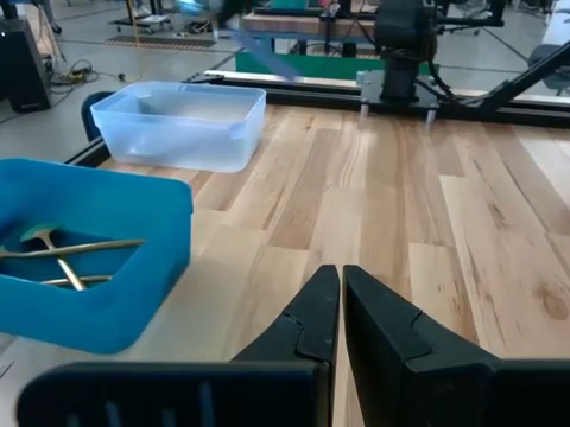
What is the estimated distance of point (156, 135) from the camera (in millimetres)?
454

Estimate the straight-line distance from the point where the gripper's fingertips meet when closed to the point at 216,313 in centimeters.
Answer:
19.8

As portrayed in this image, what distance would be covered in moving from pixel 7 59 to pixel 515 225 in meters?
3.56

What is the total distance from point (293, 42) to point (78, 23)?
4729 mm

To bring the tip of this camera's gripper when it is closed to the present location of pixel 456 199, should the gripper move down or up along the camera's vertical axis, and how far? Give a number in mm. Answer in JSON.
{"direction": "up", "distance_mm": 35}

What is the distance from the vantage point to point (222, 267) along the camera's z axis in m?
0.33

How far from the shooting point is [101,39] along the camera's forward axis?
474.1 centimetres

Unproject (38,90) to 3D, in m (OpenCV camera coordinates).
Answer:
(-1.875, -0.937, 3.023)

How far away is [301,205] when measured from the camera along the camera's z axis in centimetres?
40.6

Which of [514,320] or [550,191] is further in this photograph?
[550,191]

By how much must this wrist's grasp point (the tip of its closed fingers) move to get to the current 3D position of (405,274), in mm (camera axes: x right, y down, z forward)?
(86, 32, 210)

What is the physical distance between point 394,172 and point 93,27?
5.79 m

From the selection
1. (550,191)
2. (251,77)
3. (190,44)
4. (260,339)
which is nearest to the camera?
(260,339)

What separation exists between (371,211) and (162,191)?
204mm

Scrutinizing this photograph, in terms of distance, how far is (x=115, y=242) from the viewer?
1.106 feet

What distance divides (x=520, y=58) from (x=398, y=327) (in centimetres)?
486.8

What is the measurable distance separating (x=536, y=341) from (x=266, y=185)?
29.5 cm

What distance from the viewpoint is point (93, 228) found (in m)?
0.37

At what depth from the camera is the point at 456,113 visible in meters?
0.61

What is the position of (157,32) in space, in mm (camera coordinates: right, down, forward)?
(-1639, -2333, 5043)

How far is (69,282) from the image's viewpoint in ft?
1.01

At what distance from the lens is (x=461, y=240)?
1.170 feet

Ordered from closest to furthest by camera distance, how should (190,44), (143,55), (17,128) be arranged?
(17,128) < (143,55) < (190,44)

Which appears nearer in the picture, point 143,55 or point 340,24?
point 340,24

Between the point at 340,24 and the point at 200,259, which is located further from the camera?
the point at 340,24

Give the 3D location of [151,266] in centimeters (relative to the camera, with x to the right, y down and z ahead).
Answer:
(-9.1, 3.6, 26.9)

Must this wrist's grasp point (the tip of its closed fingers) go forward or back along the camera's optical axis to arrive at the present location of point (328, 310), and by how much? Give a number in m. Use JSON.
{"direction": "back", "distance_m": 0.034}
